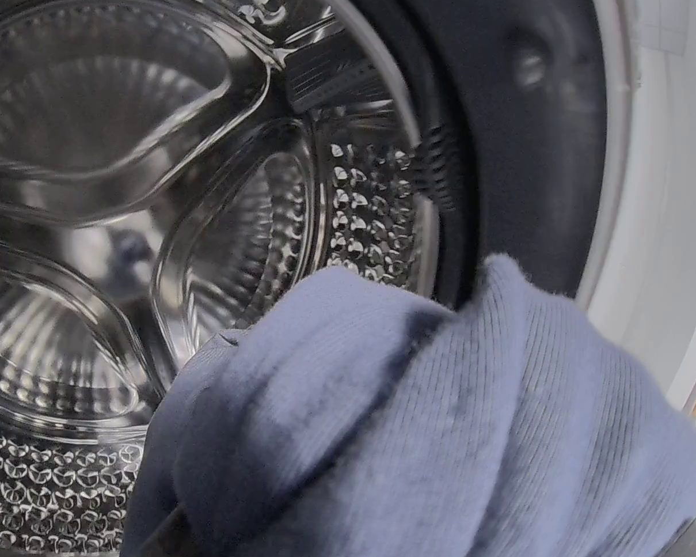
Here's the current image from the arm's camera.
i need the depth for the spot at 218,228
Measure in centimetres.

29.8 centimetres

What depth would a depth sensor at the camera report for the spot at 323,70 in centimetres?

23.6 centimetres

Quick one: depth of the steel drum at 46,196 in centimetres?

16.4 centimetres

